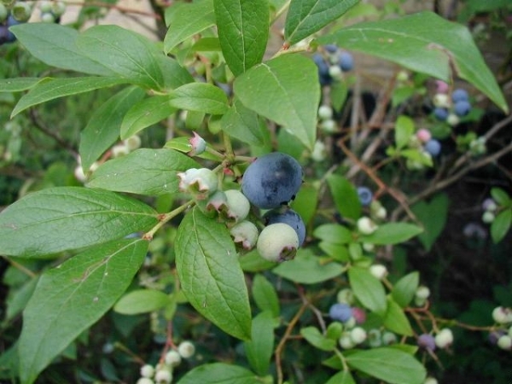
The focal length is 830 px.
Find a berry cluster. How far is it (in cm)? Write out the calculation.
Position in the image: (450, 104)
Edges: (436, 82), (459, 120)
Size in the image = sqrt((459 - 436)^2 + (120 - 82)^2) = 44 px
True size: about 2.3 cm
Distance = focal length * true size / size in the image = 830 * 2.3 / 44 = 43.4 cm
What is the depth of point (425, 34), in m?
0.194
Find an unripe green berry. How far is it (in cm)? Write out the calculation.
Position in the image: (277, 242)
Edges: (256, 247), (298, 238)
Size in the image = sqrt((298 - 256)^2 + (247 - 238)^2) = 43 px
True size: about 1.1 cm
Distance = focal length * true size / size in the image = 830 * 1.1 / 43 = 21.2 cm
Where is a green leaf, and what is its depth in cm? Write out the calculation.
Position in the image: (423, 49)
Edges: (319, 38), (491, 72)
Size in the image = sqrt((491 - 319)^2 + (72 - 38)^2) = 175 px
True size: about 4.1 cm
Distance = focal length * true size / size in the image = 830 * 4.1 / 175 = 19.4 cm
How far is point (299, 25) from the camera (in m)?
0.211
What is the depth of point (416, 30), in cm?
19.6
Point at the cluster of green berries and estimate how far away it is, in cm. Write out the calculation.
Position in the image: (258, 194)
Edges: (177, 173), (304, 229)
Size in the image = sqrt((304 - 177)^2 + (229 - 173)^2) = 139 px
True size: about 3.5 cm
Distance = focal length * true size / size in the image = 830 * 3.5 / 139 = 20.9 cm
